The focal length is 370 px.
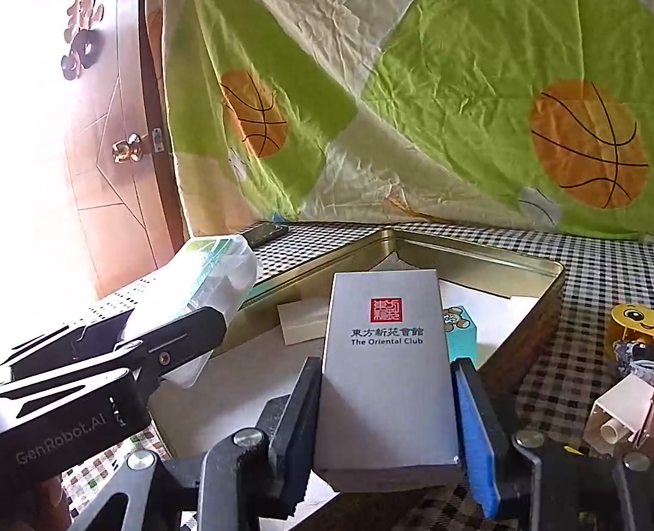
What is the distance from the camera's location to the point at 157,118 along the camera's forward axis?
0.707 m

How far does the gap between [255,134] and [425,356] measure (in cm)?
56.6

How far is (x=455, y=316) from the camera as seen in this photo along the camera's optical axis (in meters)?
0.235

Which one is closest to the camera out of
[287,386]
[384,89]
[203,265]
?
[203,265]

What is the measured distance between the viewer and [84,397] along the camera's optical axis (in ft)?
0.273

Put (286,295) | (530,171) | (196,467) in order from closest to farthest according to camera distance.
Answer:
(196,467)
(286,295)
(530,171)

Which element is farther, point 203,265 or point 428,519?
point 203,265

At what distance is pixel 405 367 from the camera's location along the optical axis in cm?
10.6

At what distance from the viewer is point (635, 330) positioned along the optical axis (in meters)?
0.181

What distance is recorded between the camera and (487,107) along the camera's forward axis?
0.391 m

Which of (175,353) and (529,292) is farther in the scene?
(529,292)

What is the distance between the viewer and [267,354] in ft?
0.935

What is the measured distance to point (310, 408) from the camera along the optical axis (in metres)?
0.095

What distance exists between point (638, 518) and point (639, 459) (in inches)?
0.75

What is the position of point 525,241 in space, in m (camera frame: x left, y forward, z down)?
(-0.248, 0.416, -0.032)

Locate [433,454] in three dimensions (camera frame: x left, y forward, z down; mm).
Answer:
(-26, 85, 50)

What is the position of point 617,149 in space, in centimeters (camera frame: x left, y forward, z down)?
(-33.1, 31.7, -14.1)

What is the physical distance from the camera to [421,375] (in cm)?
10.3

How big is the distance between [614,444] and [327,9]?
0.579m

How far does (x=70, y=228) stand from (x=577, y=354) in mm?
1559

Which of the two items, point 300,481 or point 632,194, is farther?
point 632,194

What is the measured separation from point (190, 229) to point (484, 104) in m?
0.602

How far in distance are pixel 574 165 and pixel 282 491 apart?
0.451m
